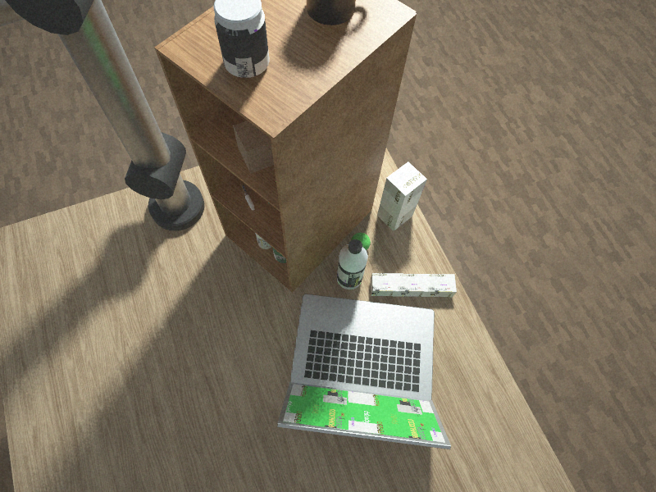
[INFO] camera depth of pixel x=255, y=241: 1.25m
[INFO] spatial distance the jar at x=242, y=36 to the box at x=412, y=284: 0.74m
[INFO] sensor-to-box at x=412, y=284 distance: 1.18m
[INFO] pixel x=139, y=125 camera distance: 0.93m
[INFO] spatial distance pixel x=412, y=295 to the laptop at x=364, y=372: 0.23m
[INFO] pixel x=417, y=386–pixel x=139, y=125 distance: 0.81m
